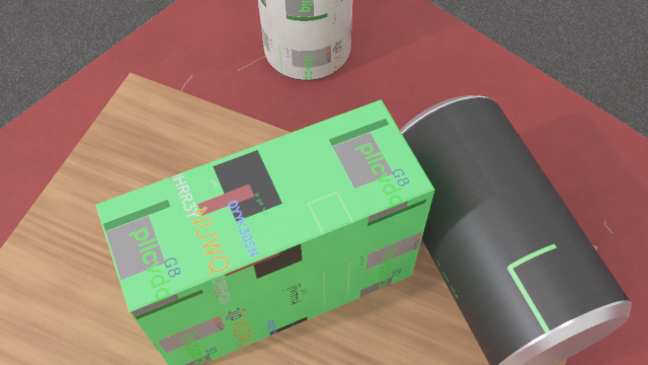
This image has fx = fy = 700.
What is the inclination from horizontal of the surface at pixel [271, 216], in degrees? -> About 0 deg.
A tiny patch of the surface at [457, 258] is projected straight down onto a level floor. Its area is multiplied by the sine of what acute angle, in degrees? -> About 27 deg.
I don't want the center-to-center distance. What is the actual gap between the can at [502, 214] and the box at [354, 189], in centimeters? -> About 0.5 cm.
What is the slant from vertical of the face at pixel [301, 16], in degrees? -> About 0 deg.
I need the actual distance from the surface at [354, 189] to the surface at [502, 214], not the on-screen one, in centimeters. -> About 7.0 cm.
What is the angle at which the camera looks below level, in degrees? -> About 60 deg.
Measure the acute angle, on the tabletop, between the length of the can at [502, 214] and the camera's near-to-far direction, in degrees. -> About 22 deg.
